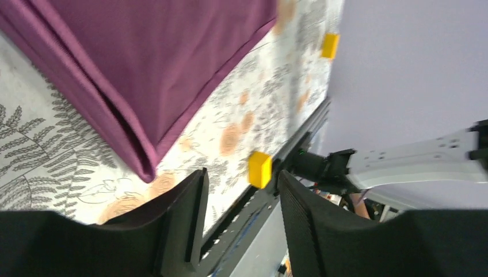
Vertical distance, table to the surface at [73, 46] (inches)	0.7
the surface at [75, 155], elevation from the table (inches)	0.0
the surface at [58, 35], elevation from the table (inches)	0.7
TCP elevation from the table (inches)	3.3
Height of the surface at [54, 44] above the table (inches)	0.7
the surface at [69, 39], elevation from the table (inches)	0.7
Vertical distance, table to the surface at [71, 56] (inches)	0.7
